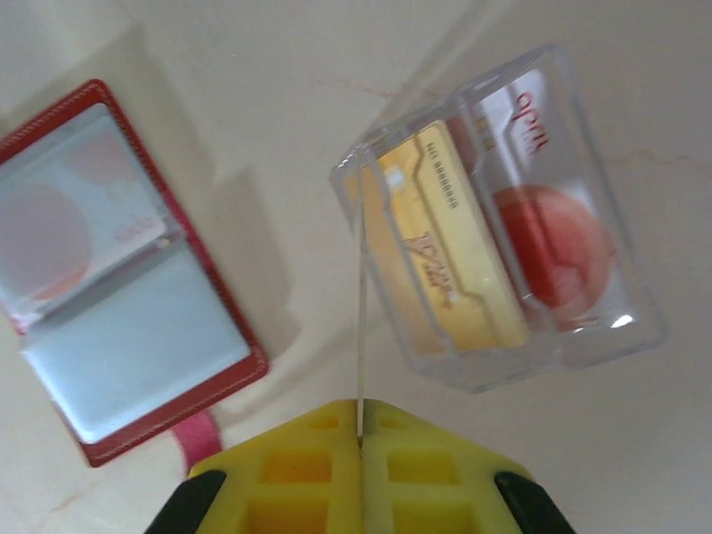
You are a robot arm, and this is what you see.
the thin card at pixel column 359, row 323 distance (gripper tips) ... 11.2 cm
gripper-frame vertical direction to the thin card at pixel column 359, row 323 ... down
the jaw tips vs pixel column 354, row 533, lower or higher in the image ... higher
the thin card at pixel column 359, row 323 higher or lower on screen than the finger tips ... higher
